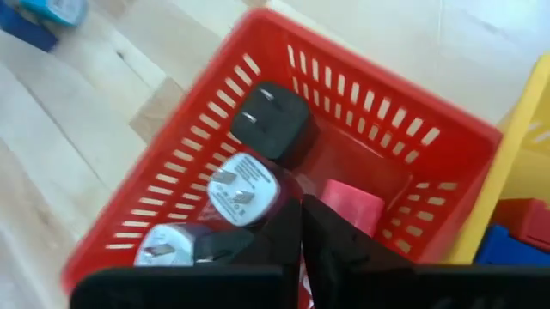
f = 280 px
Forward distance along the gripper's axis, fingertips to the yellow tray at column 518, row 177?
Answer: 2.3 centimetres
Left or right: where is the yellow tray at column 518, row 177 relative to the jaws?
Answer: right
